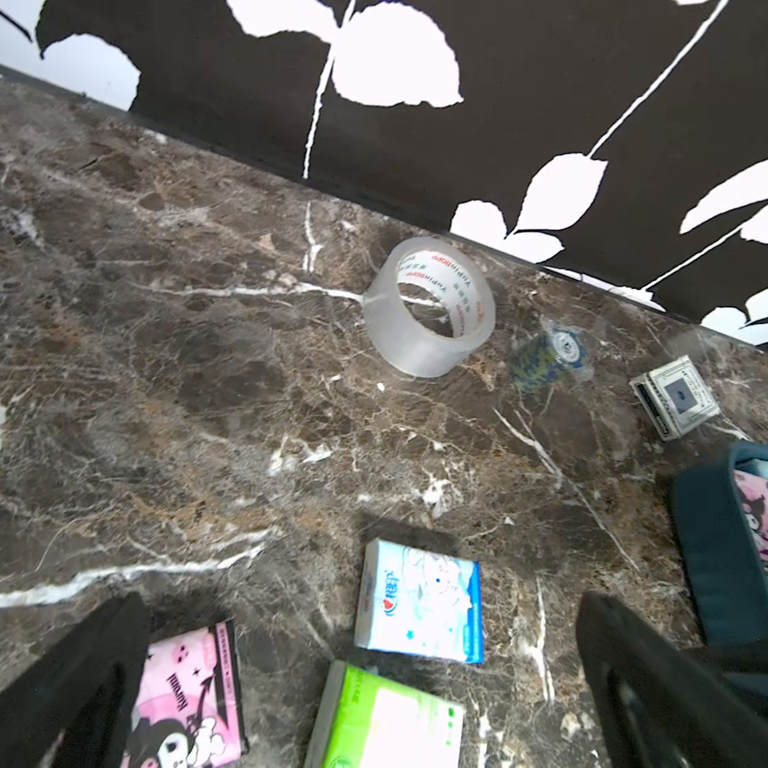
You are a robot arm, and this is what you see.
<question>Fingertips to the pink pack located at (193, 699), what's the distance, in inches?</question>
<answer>6.0</answer>
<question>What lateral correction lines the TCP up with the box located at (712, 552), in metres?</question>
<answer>right 0.281</answer>
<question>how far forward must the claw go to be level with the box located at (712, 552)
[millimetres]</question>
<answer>190</answer>
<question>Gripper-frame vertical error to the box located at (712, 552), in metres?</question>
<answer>down 0.194</answer>
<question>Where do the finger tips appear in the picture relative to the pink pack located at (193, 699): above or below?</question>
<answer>above</answer>
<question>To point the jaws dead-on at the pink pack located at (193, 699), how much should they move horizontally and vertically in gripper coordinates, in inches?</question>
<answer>left 3.1; down 4.8</answer>
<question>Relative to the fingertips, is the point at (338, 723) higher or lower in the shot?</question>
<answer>lower</answer>
